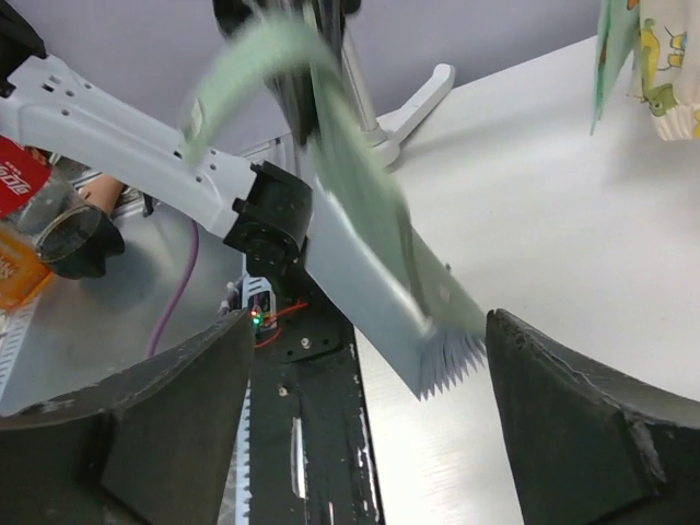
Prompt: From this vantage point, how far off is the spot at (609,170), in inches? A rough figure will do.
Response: 20

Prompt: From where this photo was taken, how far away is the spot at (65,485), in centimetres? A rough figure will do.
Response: 6

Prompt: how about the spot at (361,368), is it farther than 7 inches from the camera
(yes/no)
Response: yes

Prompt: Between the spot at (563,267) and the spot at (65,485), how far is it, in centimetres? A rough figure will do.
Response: 46

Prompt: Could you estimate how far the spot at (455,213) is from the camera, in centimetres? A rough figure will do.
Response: 54

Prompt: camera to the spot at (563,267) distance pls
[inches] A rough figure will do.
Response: 18

